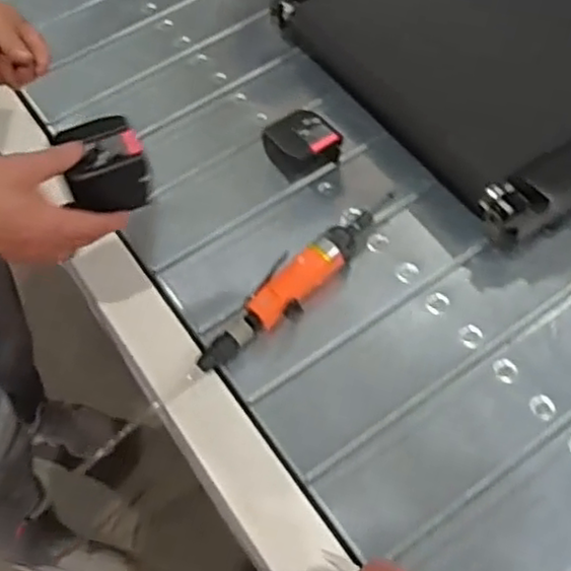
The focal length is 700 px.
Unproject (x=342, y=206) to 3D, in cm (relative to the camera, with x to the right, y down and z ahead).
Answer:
(6.9, -9.6, 85.5)

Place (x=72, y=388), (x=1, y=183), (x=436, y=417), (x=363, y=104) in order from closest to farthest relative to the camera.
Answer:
(x=1, y=183) < (x=436, y=417) < (x=363, y=104) < (x=72, y=388)

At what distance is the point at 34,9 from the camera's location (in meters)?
1.055

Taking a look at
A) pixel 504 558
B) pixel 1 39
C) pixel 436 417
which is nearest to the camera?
pixel 504 558

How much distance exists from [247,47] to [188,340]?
19.46 inches

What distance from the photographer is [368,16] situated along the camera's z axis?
2.990 ft

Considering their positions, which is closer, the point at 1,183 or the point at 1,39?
the point at 1,183

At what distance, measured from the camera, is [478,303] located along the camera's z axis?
29.33 inches

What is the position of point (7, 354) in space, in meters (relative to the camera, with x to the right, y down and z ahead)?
(-0.470, 0.117, 1.192)

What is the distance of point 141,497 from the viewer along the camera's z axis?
1.391 meters

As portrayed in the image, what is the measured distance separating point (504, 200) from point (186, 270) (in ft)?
1.188

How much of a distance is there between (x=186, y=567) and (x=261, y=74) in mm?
905

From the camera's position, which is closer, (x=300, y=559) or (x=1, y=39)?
(x=300, y=559)

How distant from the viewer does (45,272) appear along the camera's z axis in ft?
4.617

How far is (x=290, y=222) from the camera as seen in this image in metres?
0.839

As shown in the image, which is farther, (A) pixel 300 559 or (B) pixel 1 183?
(A) pixel 300 559

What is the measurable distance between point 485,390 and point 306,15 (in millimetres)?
579

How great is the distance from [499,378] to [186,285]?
1.156 feet

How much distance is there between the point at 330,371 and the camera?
732 millimetres

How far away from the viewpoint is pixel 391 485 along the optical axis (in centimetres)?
65.6

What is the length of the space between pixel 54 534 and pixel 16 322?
368mm

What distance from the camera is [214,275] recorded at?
0.804m

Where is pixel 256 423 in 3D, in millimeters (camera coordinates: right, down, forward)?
(-29, 138, 705)
